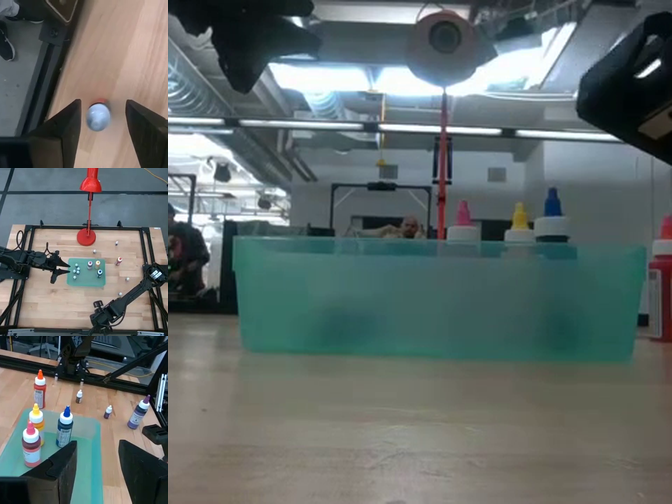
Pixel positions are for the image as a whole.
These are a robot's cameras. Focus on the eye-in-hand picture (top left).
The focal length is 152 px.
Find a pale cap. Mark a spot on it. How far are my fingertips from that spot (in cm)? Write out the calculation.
Where the fingertips would meet: pixel (105, 110), depth ≈ 10.9 cm
Pale cap: pixel (98, 116), depth ≈ 10.4 cm
Forward = object depth − fingertip depth = 10.4 − 10.9 = -0.5 cm
Right of the fingertips ≈ -0.6 cm
Down from the fingertips ≈ 0.4 cm
Distance = √(forward² + right² + down²) = √((-0.5)² + (-0.6)² + 0.4²) = 0.9 cm
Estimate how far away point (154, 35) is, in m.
0.13
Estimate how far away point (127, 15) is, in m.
0.13
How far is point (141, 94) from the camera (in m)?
0.13
